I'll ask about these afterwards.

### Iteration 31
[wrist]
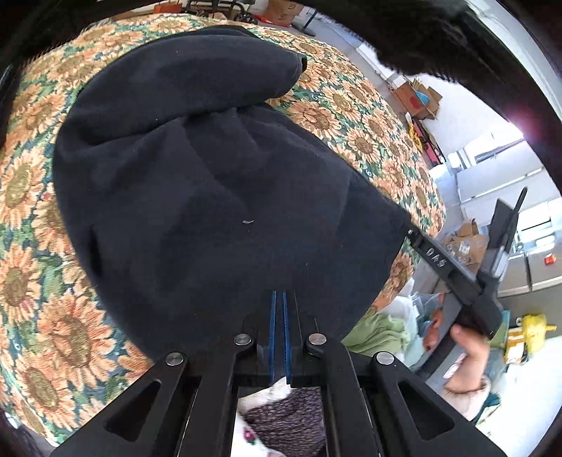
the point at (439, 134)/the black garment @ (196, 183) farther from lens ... The point at (439, 134)

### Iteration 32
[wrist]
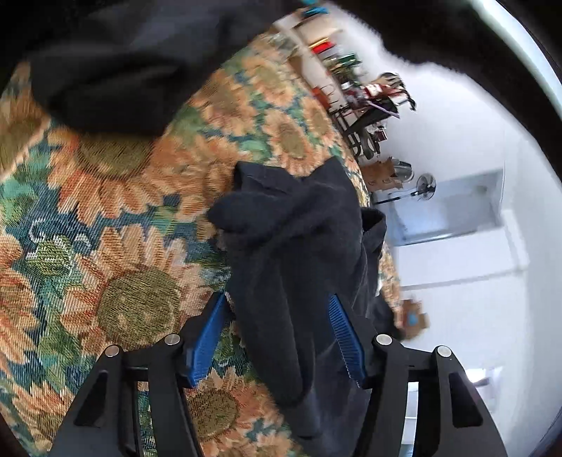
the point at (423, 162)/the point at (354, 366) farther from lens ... The point at (423, 162)

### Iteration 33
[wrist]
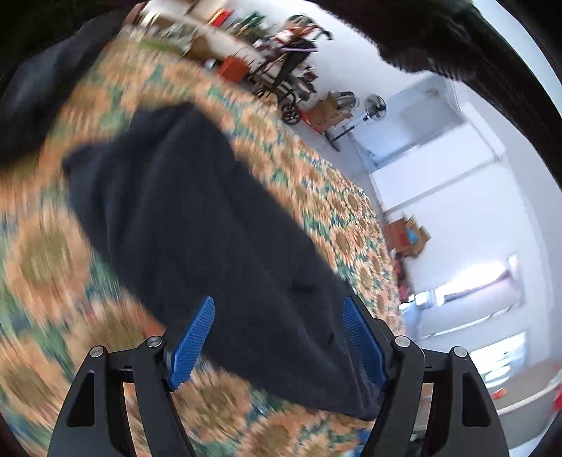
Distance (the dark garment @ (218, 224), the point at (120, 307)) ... 12 cm
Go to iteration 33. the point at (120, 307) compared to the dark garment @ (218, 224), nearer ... The point at (120, 307)
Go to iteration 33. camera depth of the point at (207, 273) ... 19 cm
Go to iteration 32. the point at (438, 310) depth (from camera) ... 253 cm
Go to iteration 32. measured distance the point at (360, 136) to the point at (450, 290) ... 271 cm
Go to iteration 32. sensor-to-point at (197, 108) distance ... 14 cm
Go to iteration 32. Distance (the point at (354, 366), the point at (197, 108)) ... 19 cm
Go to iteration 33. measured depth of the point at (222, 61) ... 146 cm
